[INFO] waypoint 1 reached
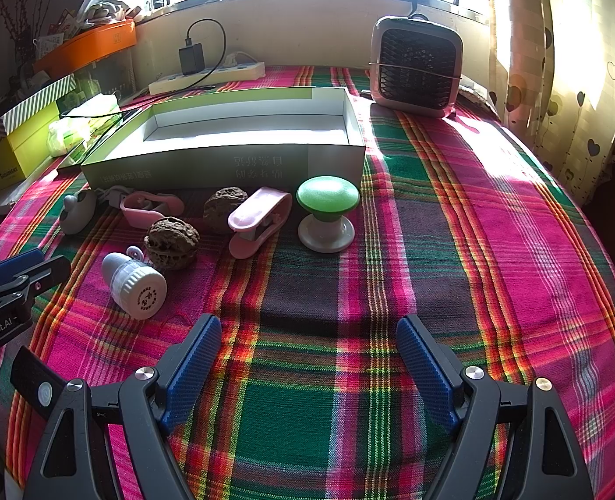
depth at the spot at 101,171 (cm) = 17.3
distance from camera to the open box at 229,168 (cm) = 17.6
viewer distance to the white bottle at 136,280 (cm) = 10.7
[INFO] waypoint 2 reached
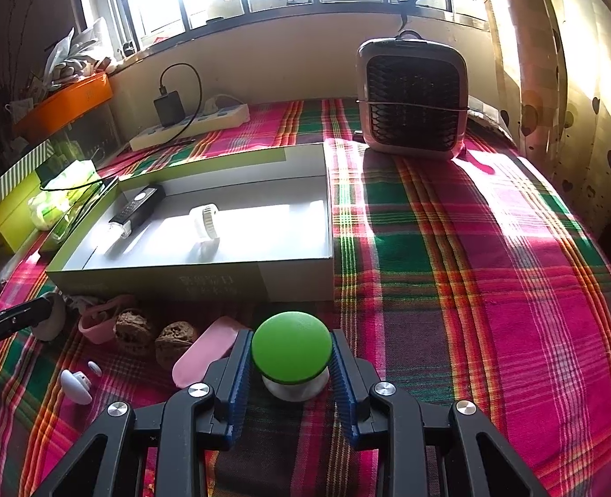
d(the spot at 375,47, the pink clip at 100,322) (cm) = 33.5
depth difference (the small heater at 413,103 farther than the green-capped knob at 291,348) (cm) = 12.8
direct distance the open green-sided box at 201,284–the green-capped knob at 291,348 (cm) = 7.4
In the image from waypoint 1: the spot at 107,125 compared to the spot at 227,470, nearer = spot at 227,470
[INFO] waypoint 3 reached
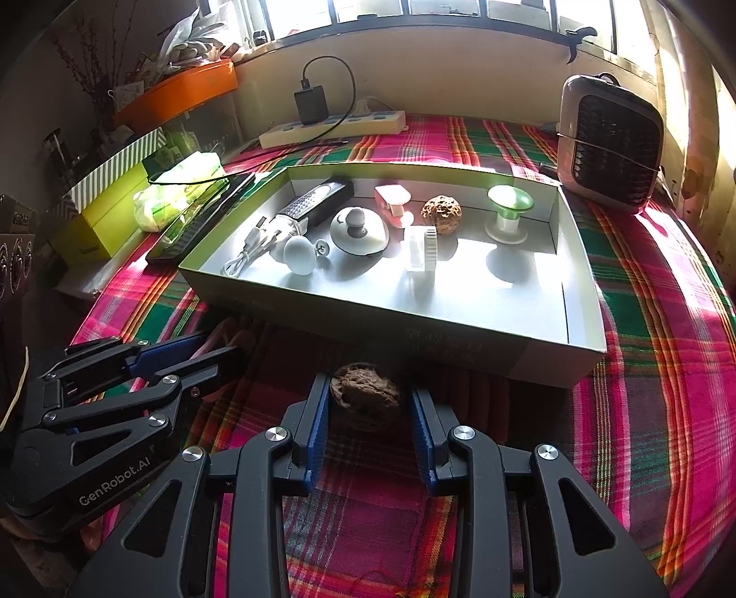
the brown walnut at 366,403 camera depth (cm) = 10.2
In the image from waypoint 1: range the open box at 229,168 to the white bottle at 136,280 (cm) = 10.3
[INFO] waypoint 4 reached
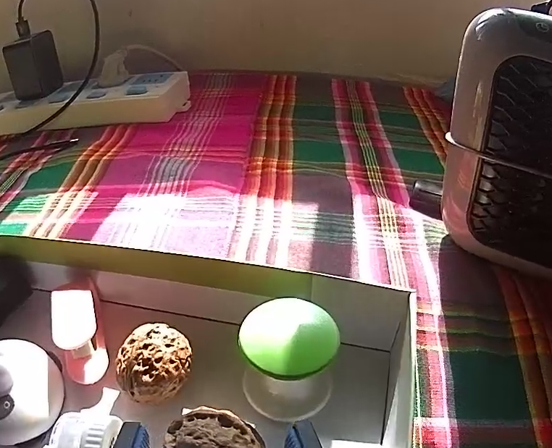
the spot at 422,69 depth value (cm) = 46.1
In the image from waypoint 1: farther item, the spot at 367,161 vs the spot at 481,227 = spot at 367,161
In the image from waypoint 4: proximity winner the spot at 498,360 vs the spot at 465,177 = spot at 498,360
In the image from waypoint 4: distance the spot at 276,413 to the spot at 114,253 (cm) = 9.3
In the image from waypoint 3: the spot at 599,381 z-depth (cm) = 10.9
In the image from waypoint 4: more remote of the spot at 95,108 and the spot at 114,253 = spot at 95,108
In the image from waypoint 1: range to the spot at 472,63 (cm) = 44.2
